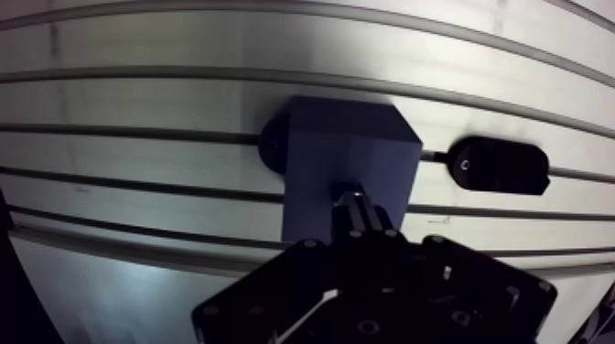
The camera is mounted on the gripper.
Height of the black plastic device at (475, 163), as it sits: 29mm
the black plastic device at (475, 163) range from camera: 253mm
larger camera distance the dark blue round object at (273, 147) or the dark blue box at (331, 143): The dark blue round object
